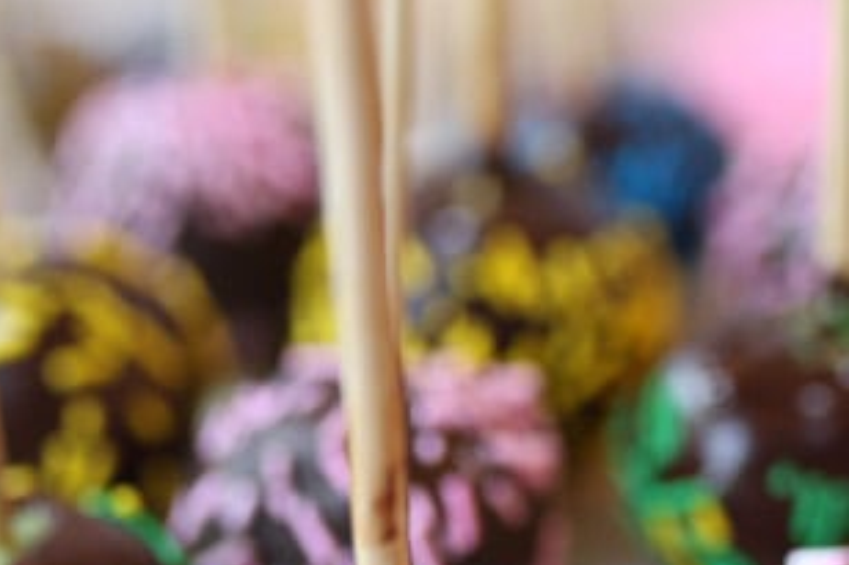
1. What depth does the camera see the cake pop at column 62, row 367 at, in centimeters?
33.3 cm.
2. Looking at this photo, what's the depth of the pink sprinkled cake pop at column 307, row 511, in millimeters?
303 mm.
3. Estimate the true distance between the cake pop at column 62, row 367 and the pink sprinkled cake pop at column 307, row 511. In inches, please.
1.8 in.
